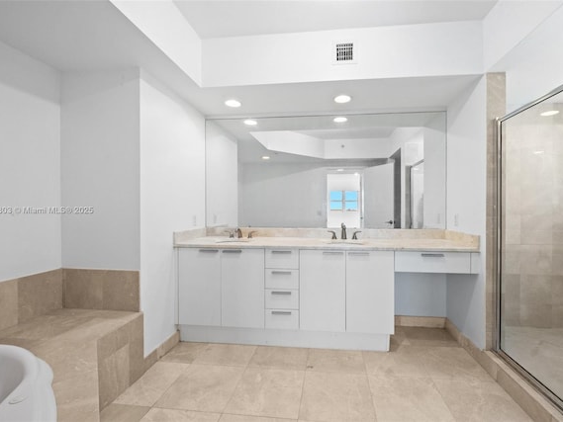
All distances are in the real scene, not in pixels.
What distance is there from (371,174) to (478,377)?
1877mm

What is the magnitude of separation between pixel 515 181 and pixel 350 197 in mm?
1359

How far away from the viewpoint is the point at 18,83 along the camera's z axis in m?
1.82

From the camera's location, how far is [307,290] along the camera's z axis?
97.8 inches

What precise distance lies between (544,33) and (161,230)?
2.78m

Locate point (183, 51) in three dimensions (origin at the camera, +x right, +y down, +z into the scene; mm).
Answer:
(-696, -1133, 2130)

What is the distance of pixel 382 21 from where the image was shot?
2.15 m

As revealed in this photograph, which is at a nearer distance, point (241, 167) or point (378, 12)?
point (378, 12)

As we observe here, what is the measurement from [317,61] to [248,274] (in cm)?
178

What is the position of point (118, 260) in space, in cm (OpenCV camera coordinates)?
(-115, 35, 211)

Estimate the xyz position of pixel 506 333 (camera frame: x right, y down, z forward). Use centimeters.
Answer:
(158, 86, 209)

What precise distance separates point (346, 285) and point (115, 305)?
1.74m

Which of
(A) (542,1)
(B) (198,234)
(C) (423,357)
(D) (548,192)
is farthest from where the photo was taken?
(B) (198,234)

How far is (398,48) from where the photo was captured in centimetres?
219

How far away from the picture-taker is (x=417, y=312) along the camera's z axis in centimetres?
300

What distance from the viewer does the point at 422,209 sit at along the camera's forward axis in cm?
297

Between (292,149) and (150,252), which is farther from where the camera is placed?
(292,149)

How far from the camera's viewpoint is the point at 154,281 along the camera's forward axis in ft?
7.48

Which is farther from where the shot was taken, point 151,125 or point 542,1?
point 151,125

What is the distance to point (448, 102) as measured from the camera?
2.73m

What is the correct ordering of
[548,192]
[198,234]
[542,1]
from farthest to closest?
[198,234], [548,192], [542,1]

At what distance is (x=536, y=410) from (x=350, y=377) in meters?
1.01

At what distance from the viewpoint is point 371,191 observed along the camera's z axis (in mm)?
3060
